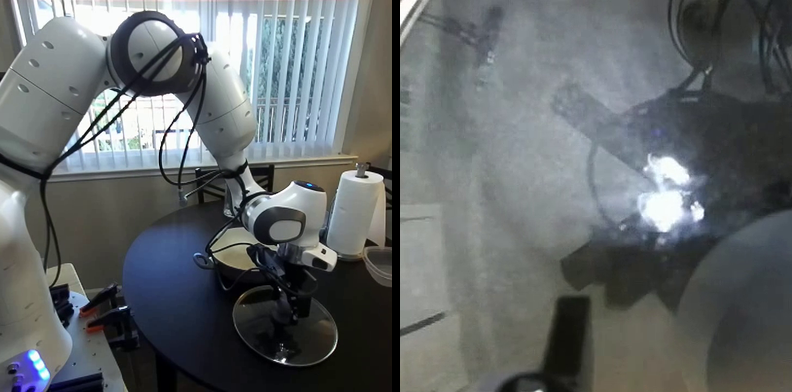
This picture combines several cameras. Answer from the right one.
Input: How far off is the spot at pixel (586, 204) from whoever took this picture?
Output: 0.204 m.
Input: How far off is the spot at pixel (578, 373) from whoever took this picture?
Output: 0.126 m.
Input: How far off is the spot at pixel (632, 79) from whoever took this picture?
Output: 0.197 m.
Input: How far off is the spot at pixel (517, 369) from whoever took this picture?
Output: 0.217 m.
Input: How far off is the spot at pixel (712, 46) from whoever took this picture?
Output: 0.193 m.
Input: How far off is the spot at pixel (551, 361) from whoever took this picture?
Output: 0.127 m.
